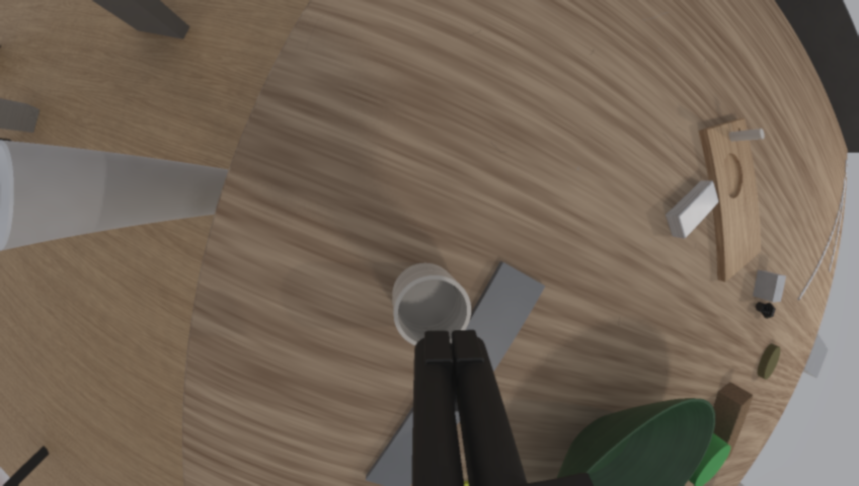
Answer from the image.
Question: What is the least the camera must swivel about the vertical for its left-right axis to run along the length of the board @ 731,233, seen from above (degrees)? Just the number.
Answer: 71

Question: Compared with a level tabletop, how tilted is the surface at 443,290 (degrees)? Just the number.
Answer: 0

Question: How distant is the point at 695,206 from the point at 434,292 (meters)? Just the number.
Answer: 0.18

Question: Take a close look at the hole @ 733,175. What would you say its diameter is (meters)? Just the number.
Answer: 0.04

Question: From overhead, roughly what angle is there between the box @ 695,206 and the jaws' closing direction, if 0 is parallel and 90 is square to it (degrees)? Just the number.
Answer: 32

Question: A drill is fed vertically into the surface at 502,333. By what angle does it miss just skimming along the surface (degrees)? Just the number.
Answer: 90

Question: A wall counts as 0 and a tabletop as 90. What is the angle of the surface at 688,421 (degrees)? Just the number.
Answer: 36

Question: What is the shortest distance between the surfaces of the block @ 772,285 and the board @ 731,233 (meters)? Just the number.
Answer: 0.03

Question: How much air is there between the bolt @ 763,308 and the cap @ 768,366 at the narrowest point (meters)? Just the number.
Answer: 0.07

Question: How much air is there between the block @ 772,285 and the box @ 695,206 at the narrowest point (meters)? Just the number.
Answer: 0.13

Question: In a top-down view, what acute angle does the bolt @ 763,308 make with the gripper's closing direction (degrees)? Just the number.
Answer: 16

